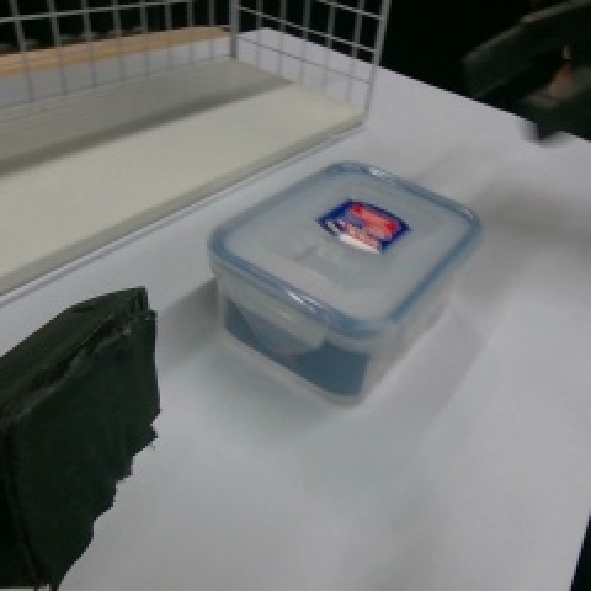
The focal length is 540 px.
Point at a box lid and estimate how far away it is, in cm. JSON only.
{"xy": [350, 245], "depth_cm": 23.7}
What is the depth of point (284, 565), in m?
0.18
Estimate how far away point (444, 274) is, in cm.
23.8
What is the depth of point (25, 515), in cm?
6.1
